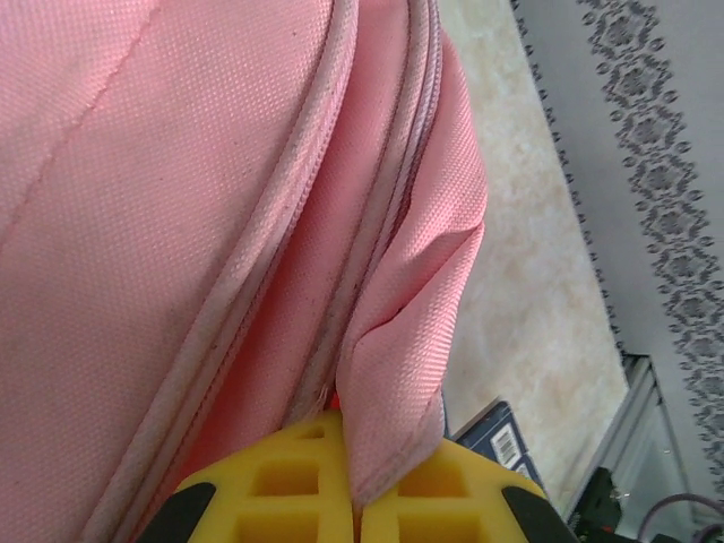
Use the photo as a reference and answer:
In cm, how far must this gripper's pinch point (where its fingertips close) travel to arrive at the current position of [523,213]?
42.5

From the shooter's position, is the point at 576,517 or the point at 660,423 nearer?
the point at 576,517

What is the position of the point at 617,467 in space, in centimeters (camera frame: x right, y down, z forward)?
(32.1, 24.2, 54.3)

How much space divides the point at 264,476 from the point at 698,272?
0.666 meters

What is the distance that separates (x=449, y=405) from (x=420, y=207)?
31.4 cm

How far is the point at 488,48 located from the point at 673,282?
395 millimetres

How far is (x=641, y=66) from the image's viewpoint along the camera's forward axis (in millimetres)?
516

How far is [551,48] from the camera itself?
57.3cm

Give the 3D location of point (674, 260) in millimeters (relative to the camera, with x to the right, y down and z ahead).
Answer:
(413, -14, 572)

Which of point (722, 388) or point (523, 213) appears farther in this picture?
point (722, 388)

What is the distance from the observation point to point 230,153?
0.090 m

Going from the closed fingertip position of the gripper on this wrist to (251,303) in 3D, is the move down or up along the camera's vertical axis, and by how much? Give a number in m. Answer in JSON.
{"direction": "up", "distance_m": 0.028}

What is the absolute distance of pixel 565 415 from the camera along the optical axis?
0.479m

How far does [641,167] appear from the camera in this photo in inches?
21.93

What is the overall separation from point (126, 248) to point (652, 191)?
2.109 ft

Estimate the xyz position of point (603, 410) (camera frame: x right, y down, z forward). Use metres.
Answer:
(0.303, 0.170, 0.542)

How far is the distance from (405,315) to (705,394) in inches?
29.14

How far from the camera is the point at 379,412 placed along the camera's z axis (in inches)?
2.47

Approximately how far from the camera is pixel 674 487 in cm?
65.7

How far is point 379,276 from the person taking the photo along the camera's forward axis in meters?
0.075

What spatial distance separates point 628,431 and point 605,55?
0.478m

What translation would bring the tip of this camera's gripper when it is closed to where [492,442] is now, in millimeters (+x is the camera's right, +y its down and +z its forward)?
(113, 111, 282)

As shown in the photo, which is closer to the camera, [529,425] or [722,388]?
[529,425]

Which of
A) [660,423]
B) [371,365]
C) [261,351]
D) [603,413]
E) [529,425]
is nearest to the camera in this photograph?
[371,365]

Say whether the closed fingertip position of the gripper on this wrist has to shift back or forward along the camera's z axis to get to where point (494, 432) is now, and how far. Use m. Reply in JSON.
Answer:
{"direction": "forward", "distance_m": 0.288}

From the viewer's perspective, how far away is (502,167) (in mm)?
454

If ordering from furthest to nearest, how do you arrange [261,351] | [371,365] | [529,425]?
[529,425]
[261,351]
[371,365]
